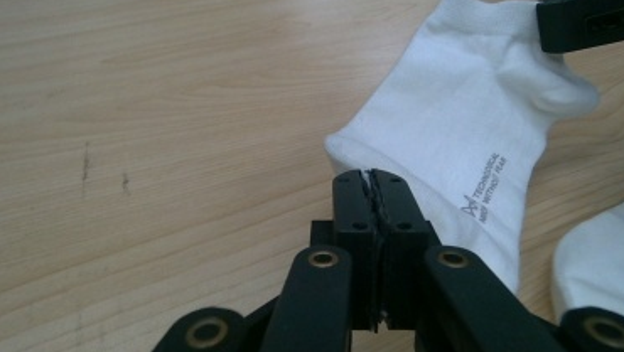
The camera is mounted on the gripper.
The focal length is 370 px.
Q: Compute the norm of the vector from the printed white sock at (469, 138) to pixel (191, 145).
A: From the printed white sock at (469, 138) to pixel (191, 145) it is 14.8 cm.
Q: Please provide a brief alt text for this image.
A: Black gripper near white sock on wood-grain surface
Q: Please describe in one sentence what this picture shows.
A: A black robotic gripper is positioned over a light wood-grain surface beside a white sock with dark printed text, while another white item and another black object are partly visible at the right.
